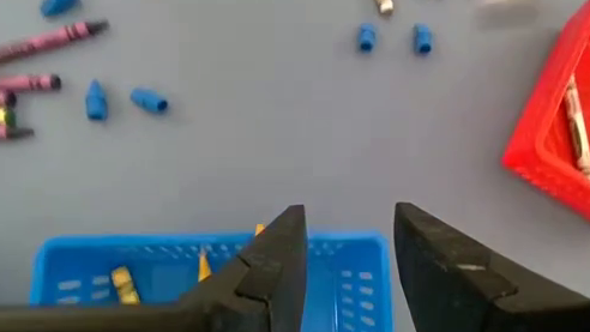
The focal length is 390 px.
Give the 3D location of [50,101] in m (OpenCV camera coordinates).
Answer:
(-0.145, -0.039, 0.236)

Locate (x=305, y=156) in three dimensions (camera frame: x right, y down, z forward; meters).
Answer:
(0.007, -0.006, 0.241)

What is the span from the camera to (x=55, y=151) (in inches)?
9.06

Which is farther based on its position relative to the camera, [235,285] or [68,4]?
[68,4]

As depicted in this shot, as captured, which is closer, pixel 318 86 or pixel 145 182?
pixel 145 182

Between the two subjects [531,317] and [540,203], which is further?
[540,203]

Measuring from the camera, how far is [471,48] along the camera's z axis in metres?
0.267

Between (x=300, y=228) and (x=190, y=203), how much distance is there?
0.155m

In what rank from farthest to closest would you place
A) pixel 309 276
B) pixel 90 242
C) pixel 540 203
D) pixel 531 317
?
pixel 540 203 → pixel 309 276 → pixel 90 242 → pixel 531 317

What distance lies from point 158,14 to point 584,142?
29.1 cm

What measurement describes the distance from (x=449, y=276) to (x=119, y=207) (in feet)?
0.661

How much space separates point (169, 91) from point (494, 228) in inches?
8.68

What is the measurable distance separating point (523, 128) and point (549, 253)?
81 millimetres

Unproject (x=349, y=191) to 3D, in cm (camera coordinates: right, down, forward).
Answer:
(3.4, 1.5, 23.8)

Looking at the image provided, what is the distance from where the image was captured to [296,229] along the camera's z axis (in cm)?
8.6

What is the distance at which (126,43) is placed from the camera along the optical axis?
0.812 ft

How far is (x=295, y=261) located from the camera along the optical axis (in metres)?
0.079

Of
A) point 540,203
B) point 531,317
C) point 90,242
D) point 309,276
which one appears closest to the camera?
point 531,317

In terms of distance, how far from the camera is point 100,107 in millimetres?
229

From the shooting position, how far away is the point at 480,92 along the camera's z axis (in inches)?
10.23

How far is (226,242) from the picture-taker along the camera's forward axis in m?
0.174

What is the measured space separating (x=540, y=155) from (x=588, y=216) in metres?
0.083

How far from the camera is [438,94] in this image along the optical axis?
0.257m
